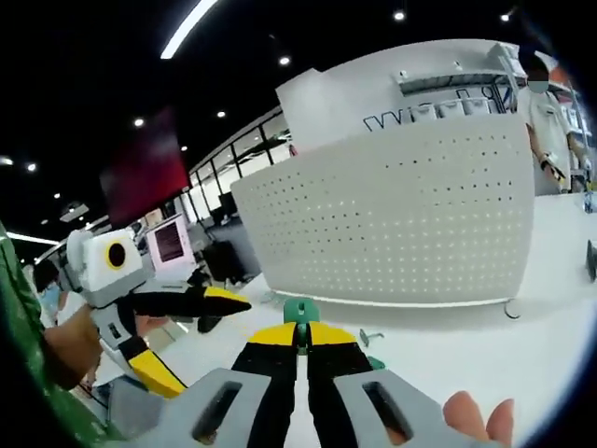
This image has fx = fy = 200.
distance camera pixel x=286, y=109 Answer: 2537 mm.
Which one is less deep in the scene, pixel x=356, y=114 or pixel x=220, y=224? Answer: Pixel x=356, y=114.
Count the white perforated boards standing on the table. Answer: There is one white perforated board standing on the table.
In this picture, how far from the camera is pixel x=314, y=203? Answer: 410 mm.
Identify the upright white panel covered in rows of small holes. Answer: It is a pegboard.
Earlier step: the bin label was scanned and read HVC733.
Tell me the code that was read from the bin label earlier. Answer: HVC733
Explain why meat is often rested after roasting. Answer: Resting lets the juices settle back through the meat so that fewer run out when it is cut.
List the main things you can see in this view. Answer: Gripper jaws, pegboard, white table, ceiling lights, screen, shelf, people
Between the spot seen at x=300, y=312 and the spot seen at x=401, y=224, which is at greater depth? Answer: The spot seen at x=401, y=224.
